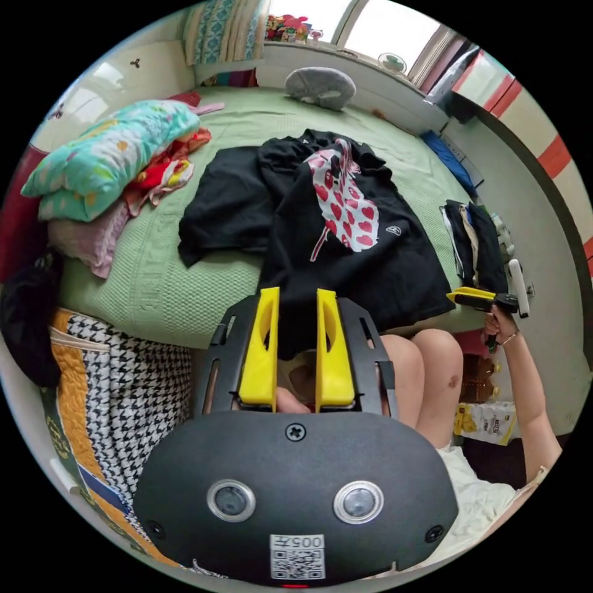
Question: From this vantage point, how far off is pixel column 264, row 160 in inches?
Answer: about 13.6 inches

Question: What's the distance between pixel column 260, row 270 and pixel column 264, row 160 in inches?
Answer: about 11.5 inches

Question: Is the gap between the camera and pixel column 204, row 205 smaller than 20 inches?
Answer: yes

Question: Is pixel column 412, row 260 less than 32 inches away from where the picture was taken?
Answer: yes

Question: Range to pixel column 332, row 207 in inches?
Answer: about 12.9 inches

Question: How far is pixel column 412, row 260 away from pixel column 178, row 236 in inches?
Answer: about 22.4 inches

Question: How far does pixel column 227, row 269 lie from the point of view of this shot in inches?
Answer: about 12.1 inches

Question: Need depth of pixel column 260, row 270 from the camera. [inches]
Answer: about 12.6 inches

